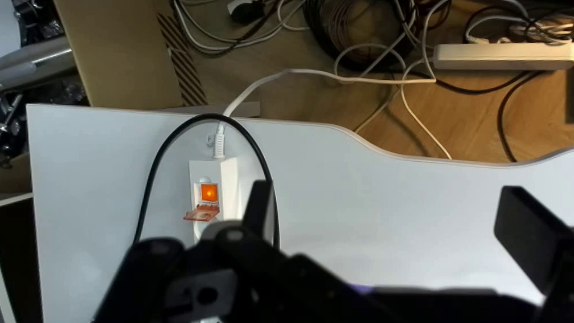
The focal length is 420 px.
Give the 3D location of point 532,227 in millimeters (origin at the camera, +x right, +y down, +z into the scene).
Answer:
(80, 21, 132)

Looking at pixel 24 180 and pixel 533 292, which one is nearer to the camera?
pixel 533 292

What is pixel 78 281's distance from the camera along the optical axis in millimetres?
671

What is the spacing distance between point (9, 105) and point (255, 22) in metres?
0.674

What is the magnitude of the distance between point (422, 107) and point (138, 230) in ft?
2.646

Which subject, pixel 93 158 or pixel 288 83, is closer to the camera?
pixel 93 158

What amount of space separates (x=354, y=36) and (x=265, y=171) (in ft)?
2.558

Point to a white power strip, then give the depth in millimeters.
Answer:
(231, 193), 511 millimeters

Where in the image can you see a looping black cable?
(147,193)

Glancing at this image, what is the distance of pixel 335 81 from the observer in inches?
46.97

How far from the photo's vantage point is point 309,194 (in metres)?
0.496

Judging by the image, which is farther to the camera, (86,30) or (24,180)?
(24,180)

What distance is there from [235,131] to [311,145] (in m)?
0.097

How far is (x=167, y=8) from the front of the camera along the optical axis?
1343 millimetres

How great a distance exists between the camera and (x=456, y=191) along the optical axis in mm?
434

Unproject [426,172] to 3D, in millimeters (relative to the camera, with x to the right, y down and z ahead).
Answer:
(150, 12, 443)

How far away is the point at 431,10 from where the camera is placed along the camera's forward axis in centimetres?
104.4

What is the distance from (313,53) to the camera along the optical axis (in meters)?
1.208

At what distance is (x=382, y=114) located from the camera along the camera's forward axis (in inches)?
45.52
